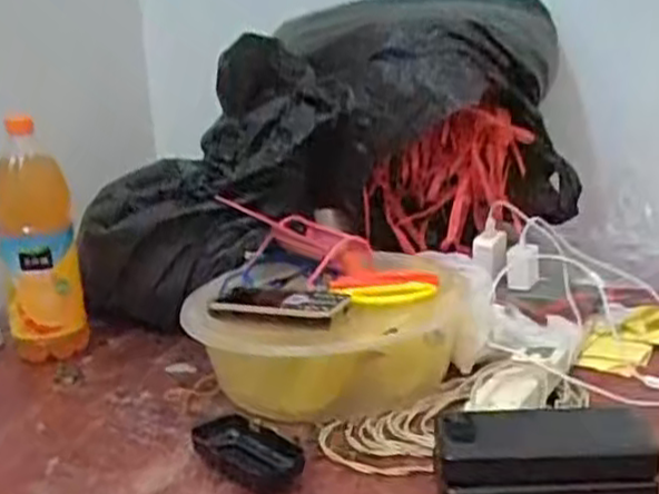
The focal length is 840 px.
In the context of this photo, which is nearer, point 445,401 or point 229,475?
point 229,475

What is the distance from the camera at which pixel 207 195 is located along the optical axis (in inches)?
36.23

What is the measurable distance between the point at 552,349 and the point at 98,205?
0.545 metres

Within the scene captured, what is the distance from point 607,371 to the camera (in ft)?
2.690

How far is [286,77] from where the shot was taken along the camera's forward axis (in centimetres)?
107.5

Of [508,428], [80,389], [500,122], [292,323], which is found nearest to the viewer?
[508,428]

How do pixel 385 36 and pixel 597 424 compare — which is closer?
pixel 597 424

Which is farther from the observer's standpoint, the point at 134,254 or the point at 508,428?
the point at 134,254

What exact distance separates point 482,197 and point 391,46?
240 mm

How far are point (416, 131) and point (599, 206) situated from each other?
24.0 centimetres

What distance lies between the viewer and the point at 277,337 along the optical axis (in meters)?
0.731

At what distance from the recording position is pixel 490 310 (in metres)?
0.830

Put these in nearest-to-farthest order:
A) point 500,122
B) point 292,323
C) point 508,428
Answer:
point 508,428, point 292,323, point 500,122

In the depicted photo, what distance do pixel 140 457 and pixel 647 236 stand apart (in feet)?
2.151

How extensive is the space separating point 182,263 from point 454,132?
357 millimetres

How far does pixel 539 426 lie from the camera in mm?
619

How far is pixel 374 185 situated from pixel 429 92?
0.405ft

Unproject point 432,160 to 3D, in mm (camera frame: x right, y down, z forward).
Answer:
(132, -111, 1080)

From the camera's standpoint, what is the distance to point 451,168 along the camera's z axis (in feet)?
3.410

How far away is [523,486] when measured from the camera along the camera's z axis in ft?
1.961

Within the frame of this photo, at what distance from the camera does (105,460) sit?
2.328 ft

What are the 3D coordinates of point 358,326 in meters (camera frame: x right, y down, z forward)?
(0.025, 0.068, 0.715)

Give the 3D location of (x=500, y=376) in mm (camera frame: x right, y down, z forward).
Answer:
(151, 115, 747)
